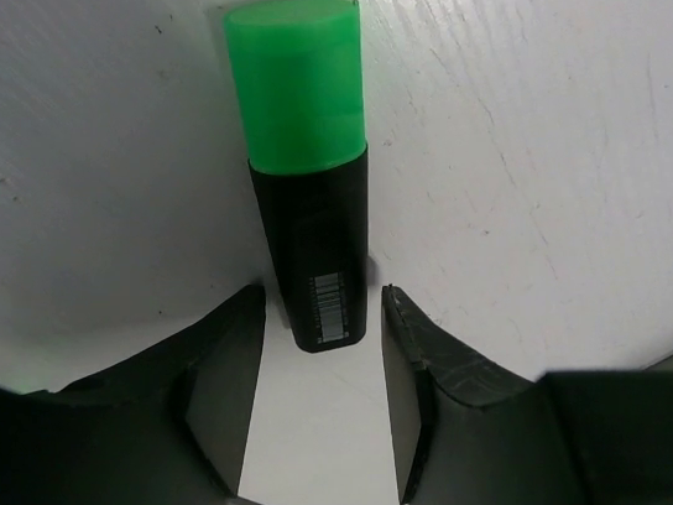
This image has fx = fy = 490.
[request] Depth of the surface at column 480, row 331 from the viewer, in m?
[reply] 0.190 meters.
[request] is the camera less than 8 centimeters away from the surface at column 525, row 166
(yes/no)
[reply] No.
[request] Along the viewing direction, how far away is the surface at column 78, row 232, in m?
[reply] 0.123 meters.
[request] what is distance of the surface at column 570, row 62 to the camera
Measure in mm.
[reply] 120 millimeters.
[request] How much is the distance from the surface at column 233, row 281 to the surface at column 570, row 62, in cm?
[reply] 10.9 centimeters.
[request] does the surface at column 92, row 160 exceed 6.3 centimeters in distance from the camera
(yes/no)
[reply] Yes.
